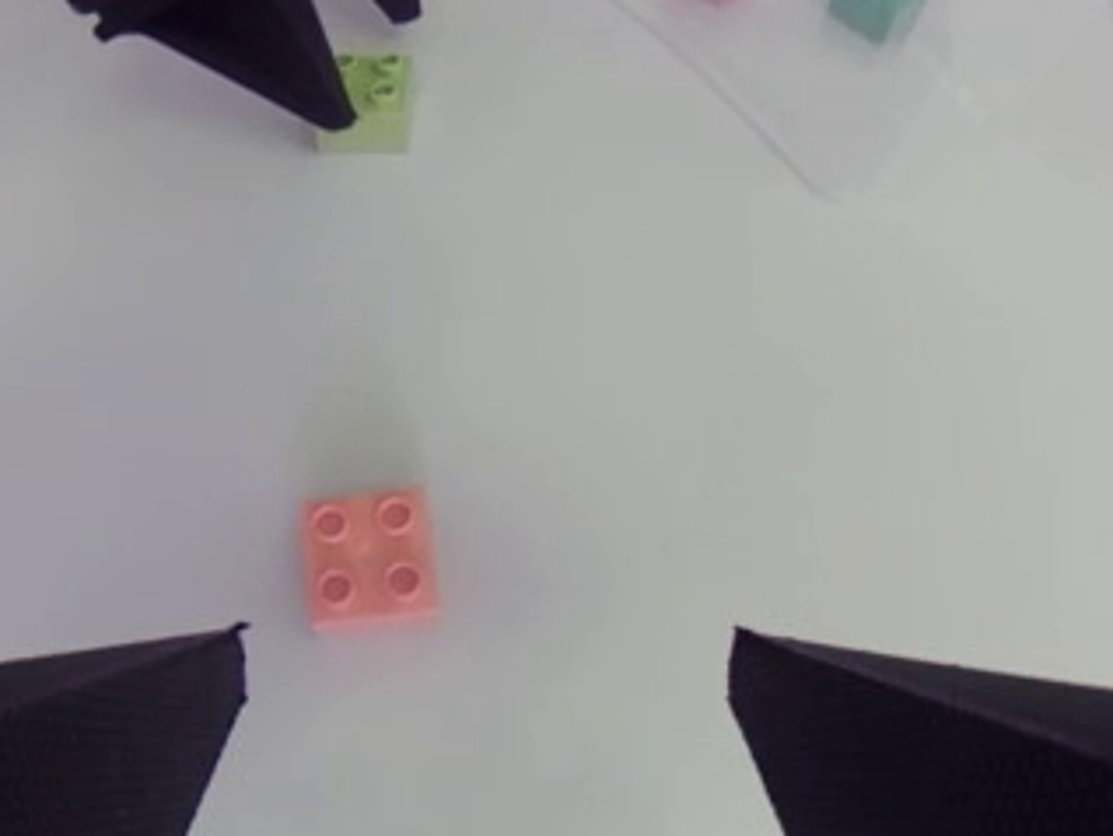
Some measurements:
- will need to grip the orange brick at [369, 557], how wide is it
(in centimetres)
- Around 3.2 centimetres.
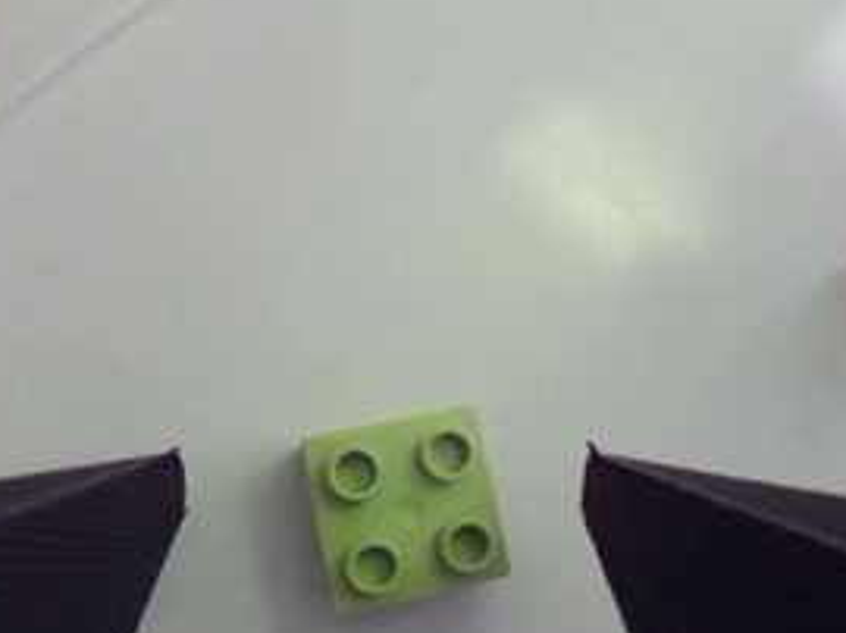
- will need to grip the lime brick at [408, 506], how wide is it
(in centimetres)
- Around 3.2 centimetres.
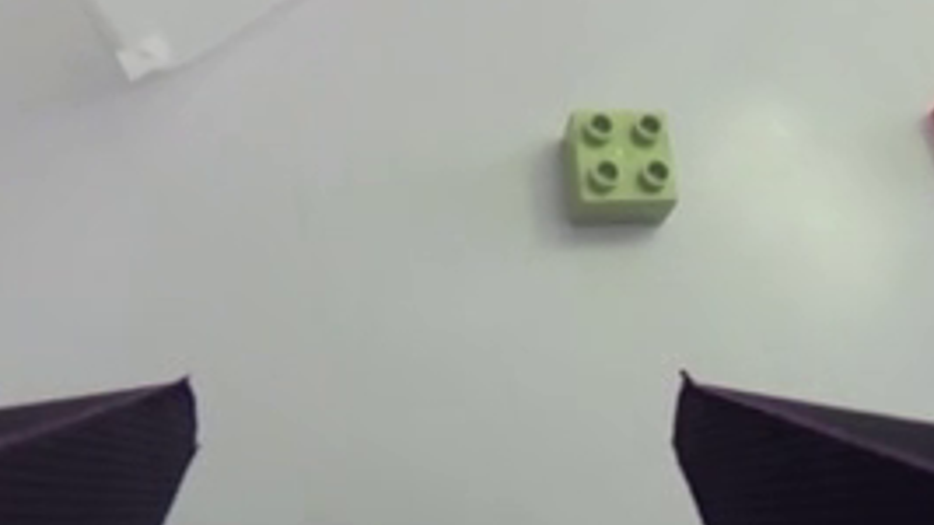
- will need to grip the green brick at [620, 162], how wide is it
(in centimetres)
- Around 3.4 centimetres.
